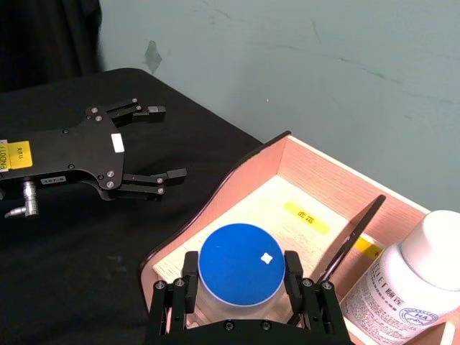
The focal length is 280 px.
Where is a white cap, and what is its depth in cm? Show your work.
Position in the image: (430, 249)
Edge pixels: (430, 213), (430, 282)
Span in pixels = 282 - 213 = 69 px
Physical span: about 3.6 cm
Depth = focal length * physical span / span in pixels = 280 * 3.6 / 69 = 14.6 cm
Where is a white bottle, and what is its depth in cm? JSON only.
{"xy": [410, 287], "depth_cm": 15.2}
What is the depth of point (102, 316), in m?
0.270
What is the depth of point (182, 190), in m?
0.409
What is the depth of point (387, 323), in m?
0.171
